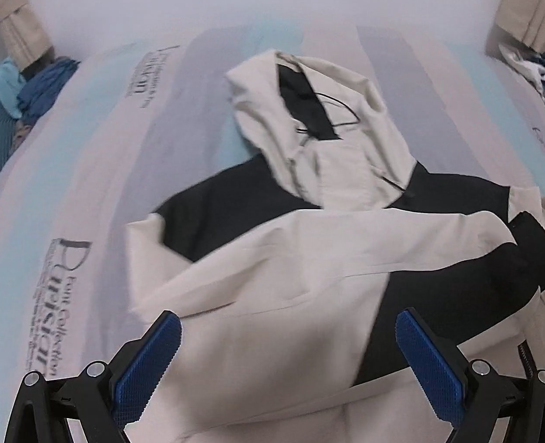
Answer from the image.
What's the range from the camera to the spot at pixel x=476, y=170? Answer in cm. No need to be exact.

35 cm

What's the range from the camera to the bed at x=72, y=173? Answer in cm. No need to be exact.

38 cm

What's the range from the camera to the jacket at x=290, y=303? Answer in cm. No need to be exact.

21 cm

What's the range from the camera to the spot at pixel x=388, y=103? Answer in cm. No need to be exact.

43 cm

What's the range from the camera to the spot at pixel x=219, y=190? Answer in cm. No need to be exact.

31 cm

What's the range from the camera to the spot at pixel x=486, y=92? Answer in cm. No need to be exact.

46 cm

